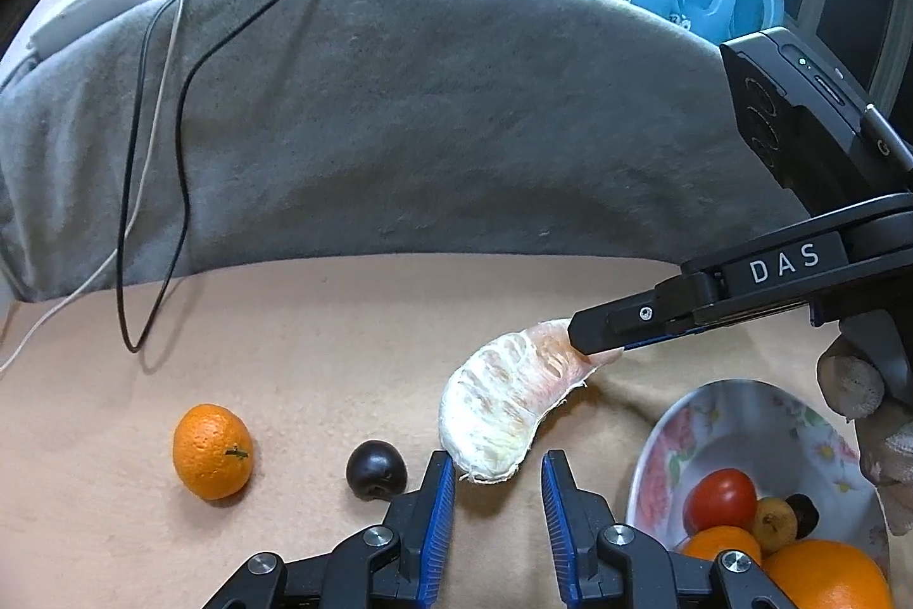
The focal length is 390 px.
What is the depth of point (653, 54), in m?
0.165
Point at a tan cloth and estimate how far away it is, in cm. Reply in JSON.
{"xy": [328, 353], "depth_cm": 18.0}
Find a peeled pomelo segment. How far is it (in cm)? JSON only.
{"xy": [494, 405], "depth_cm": 13.9}
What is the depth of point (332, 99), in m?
0.155
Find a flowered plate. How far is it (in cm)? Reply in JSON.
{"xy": [754, 428], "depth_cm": 17.5}
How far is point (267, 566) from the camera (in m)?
0.063
